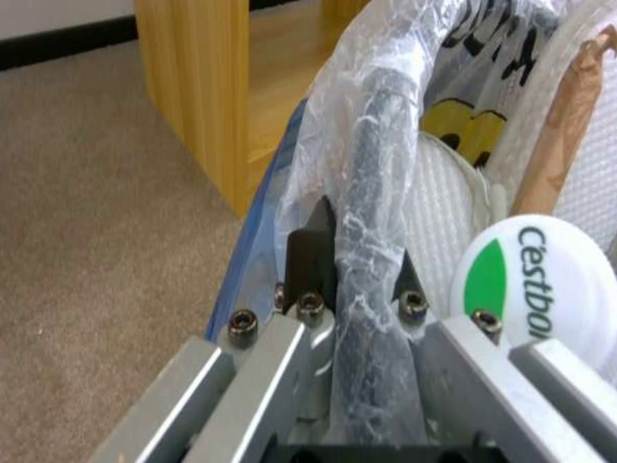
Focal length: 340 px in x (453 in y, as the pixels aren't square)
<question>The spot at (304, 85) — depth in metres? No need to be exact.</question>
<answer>0.71</answer>
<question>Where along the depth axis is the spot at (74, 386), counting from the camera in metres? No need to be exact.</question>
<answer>0.42</answer>
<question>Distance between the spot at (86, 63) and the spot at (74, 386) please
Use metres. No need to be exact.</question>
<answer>0.68</answer>
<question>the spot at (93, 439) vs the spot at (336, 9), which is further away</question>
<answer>spot at (336, 9)</answer>
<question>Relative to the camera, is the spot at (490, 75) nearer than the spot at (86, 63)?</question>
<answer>Yes</answer>
